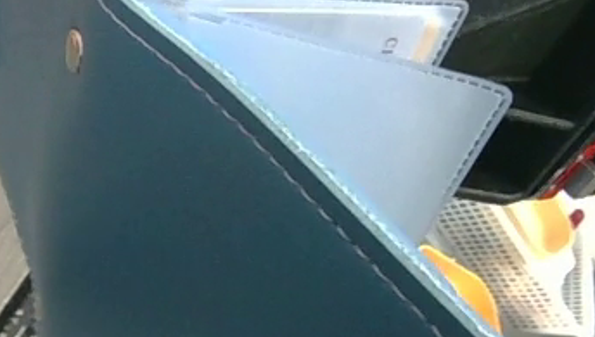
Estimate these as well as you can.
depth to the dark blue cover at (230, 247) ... 0.086 m
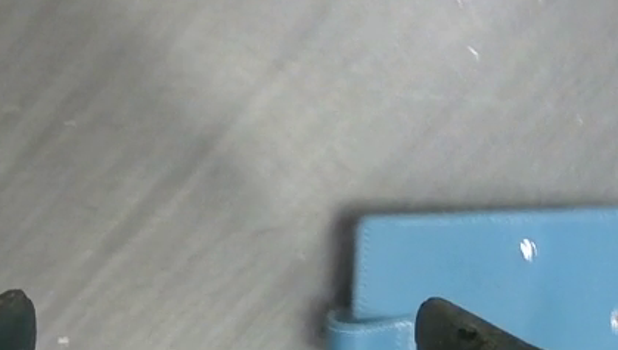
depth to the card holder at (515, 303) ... 0.286 m
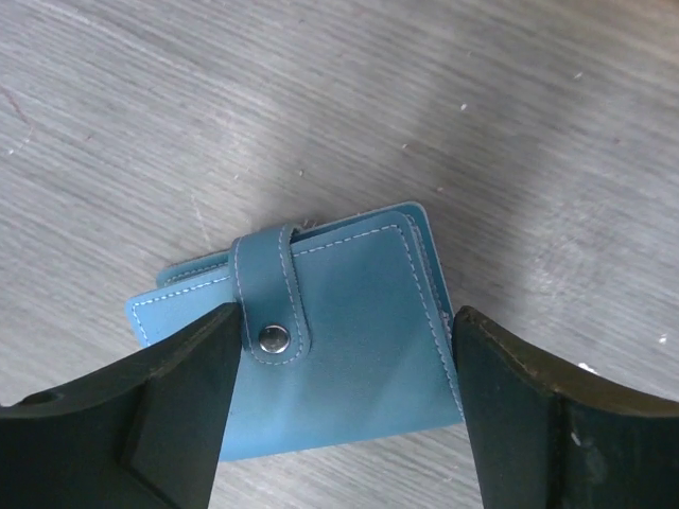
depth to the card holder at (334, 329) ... 0.142 m
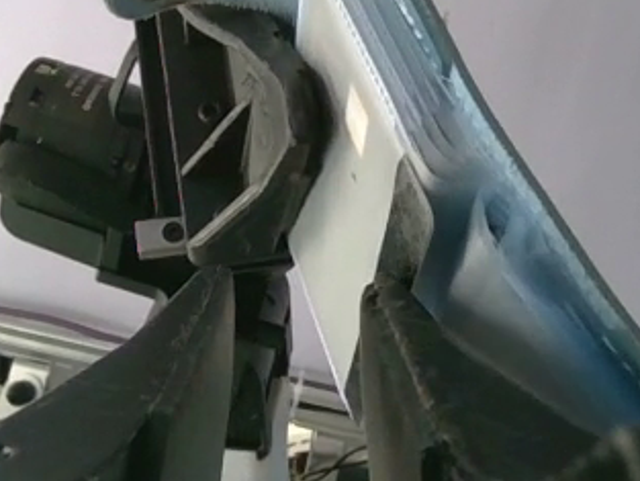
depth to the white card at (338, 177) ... 0.169 m
